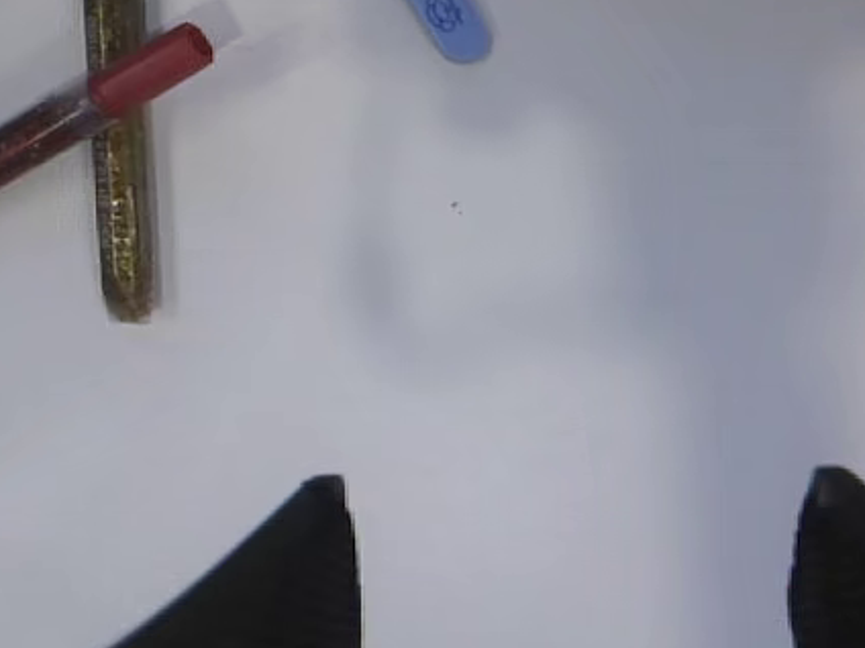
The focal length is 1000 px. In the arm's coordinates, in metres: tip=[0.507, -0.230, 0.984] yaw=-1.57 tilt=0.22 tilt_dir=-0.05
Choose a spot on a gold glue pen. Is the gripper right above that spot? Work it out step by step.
Gold glue pen: at (121, 186)
Where the gripper would land: (552, 245)
Error right in the image ≈ -0.125 m
Error up in the image ≈ 0.020 m
Image right, in the arm's axes = (cos(yaw), sin(yaw)) = (cos(-1.57), sin(-1.57)) = (0.001, -1.000)
Image up, in the arm's axes = (-sin(yaw), cos(yaw)) = (1.000, 0.001)
Move = error right × image right + error up × image up = -0.125 × (0.001, -1.000) + 0.020 × (1.000, 0.001) = (0.020, 0.125) m
Goal = tip + move = (0.507, -0.230) + (0.020, 0.125) = (0.527, -0.105) m
Length of the move = √(0.020² + 0.125²) = 0.127 m
Lined up (within 0.02 m)? 0.127 ≥ 0.02, so no
